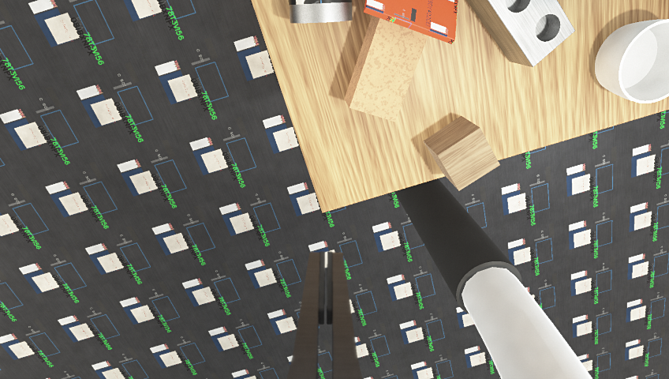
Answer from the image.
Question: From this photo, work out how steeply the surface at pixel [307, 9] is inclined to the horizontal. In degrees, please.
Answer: 28

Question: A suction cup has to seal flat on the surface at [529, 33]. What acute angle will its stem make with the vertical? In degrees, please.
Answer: 0

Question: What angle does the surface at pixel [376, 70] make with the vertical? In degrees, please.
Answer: 90

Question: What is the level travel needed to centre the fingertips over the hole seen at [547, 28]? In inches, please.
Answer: 9.4

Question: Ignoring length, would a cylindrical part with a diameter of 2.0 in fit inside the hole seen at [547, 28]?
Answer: No.

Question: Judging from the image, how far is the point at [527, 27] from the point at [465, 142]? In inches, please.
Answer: 4.7

